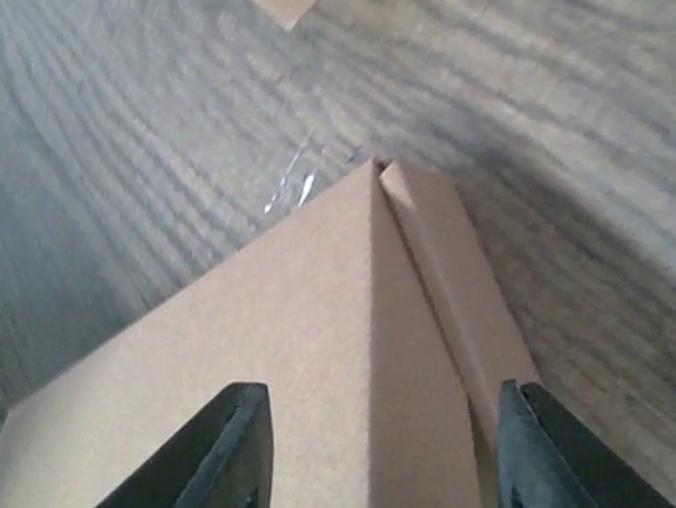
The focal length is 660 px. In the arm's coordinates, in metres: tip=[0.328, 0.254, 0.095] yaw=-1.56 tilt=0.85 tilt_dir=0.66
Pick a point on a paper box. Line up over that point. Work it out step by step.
Paper box: pixel (363, 308)
Going straight down, the gripper lands at: (569, 378)
Error right in the picture ≈ -0.026 m
Error up in the picture ≈ 0.016 m
Picture right, in the arm's axes = (cos(yaw), sin(yaw)) = (cos(-1.56), sin(-1.56)) = (0.011, -1.000)
Picture up, in the arm's axes = (-sin(yaw), cos(yaw)) = (1.000, 0.011)
Move = error right * picture right + error up * picture up = -0.026 * (0.011, -1.000) + 0.016 * (1.000, 0.011) = (0.016, 0.026) m
New position = tip + move = (0.328, 0.254) + (0.016, 0.026) = (0.344, 0.280) m
Distance to move = sqrt(0.016^2 + 0.026^2) = 0.031 m
Lined up before moving (within 0.02 m)? 0.031 >= 0.02, so no
